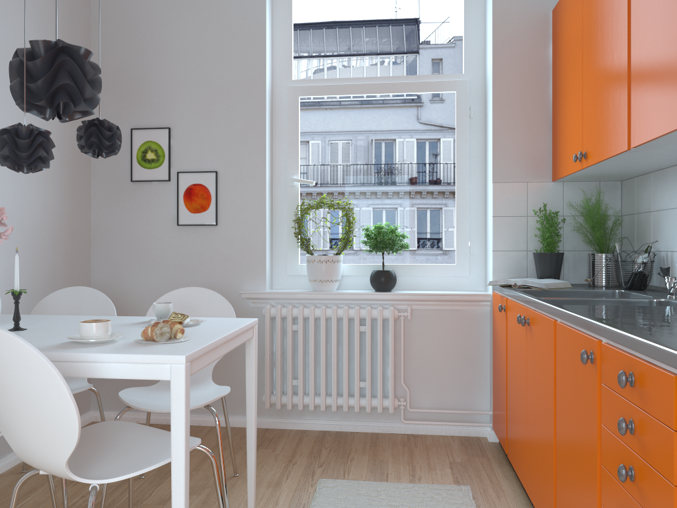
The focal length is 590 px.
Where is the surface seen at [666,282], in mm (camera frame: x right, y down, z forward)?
(1372, 137, 2325)

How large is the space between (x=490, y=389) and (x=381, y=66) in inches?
78.7

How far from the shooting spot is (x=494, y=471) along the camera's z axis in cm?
276

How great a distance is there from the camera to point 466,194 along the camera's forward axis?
346 centimetres

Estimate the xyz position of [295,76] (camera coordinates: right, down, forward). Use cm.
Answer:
(-16, -106, 363)

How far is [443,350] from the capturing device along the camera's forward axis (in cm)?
332

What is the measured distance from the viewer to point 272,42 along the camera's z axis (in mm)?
3633

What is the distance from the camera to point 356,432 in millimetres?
3347

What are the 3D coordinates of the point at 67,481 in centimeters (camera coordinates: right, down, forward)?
(-115, 106, 266)

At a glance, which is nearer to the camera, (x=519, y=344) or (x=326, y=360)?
(x=519, y=344)

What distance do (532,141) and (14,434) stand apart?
2766mm

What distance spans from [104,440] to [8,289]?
1.36 m

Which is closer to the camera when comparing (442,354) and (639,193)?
(639,193)

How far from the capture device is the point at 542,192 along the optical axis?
3.17 metres

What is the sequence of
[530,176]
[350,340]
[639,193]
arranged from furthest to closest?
[350,340] → [530,176] → [639,193]

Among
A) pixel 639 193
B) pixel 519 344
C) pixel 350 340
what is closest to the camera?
pixel 519 344

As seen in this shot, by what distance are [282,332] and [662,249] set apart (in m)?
1.97

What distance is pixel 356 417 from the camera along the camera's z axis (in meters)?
3.39

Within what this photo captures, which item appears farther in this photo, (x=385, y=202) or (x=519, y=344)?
(x=385, y=202)

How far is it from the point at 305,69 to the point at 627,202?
1.99 meters

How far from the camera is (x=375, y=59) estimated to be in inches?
141

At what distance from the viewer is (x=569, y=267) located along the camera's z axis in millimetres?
3152

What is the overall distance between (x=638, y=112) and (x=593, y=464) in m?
1.20
